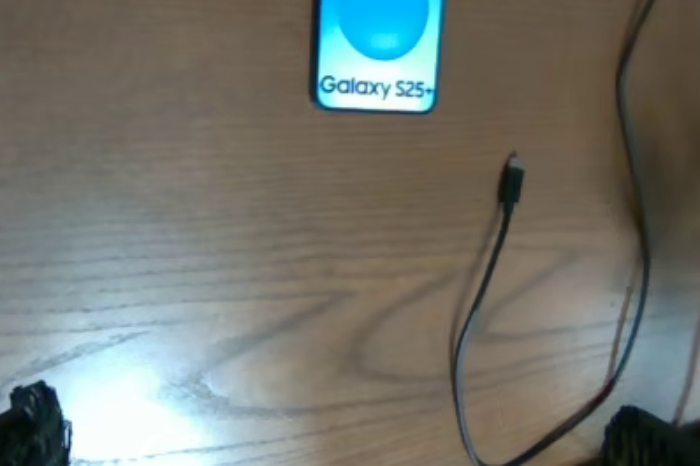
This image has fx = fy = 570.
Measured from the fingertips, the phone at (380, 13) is 0.253m away.
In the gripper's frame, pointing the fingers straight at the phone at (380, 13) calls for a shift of 0.025m right and 0.047m up.
